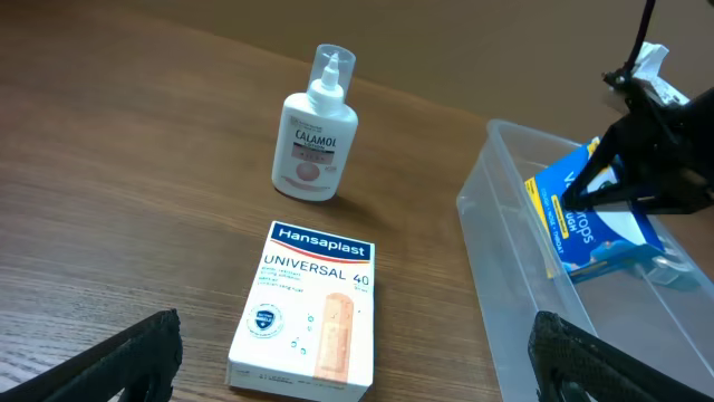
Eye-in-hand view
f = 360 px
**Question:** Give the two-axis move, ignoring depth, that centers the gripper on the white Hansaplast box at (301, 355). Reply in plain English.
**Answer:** The offset is 3.1 cm left and 9.5 cm down.

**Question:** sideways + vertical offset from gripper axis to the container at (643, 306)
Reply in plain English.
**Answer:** To line the gripper up with the container at (643, 306) in its own frame, it should move 22.9 cm right and 12.9 cm down.

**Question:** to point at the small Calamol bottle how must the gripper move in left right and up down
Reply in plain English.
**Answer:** 3.1 cm left and 0.3 cm up.

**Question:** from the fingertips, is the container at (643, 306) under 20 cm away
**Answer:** No

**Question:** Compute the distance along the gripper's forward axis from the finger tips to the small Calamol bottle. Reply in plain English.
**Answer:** Roughly 21.5 cm ahead of the tips.

